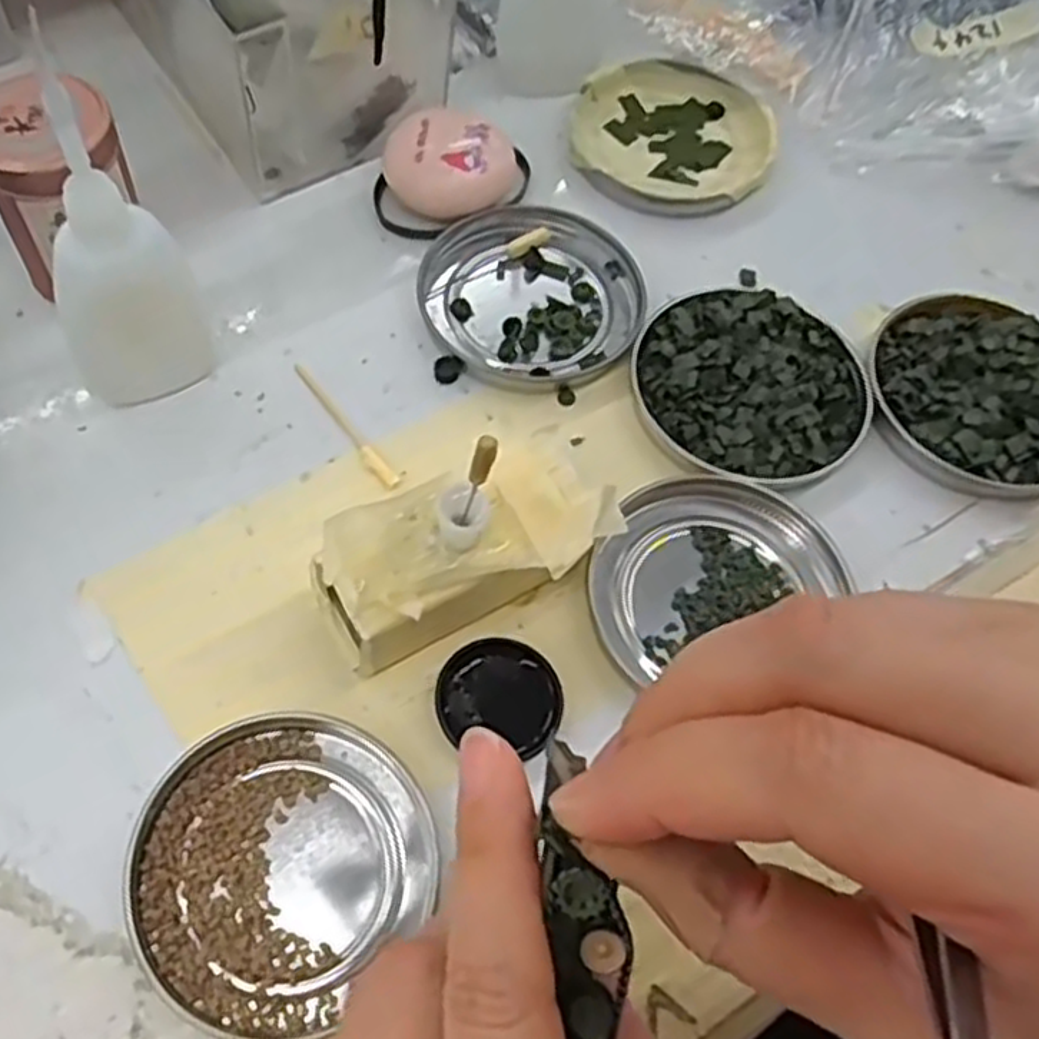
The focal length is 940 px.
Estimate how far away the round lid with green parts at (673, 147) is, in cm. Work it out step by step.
Edges: (568, 137), (778, 137)
Actual span ≈ 8.4 cm
Apparent span = 778 - 568 = 210 px
Distance from the camera = focal length * actual span / apparent span = 940 * 8.4 / 210 = 37.6 cm
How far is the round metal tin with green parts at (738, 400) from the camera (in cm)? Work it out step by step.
Edges: (633, 384), (868, 384)
Actual span ≈ 8.0 cm
Apparent span = 868 - 633 = 235 px
Distance from the camera = focal length * actual span / apparent span = 940 * 8.0 / 235 = 32.0 cm
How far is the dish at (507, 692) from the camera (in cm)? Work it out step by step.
Edges: (434, 699), (564, 699)
Actual span ≈ 3.7 cm
Apparent span = 564 - 434 = 130 px
Distance from the camera = focal length * actual span / apparent span = 940 * 3.7 / 130 = 26.8 cm
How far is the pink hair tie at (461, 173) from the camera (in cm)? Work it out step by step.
Edges: (380, 172), (531, 172)
Actual span ≈ 5.7 cm
Apparent span = 531 - 380 = 151 px
Distance from the camera = focal length * actual span / apparent span = 940 * 5.7 / 151 = 35.5 cm
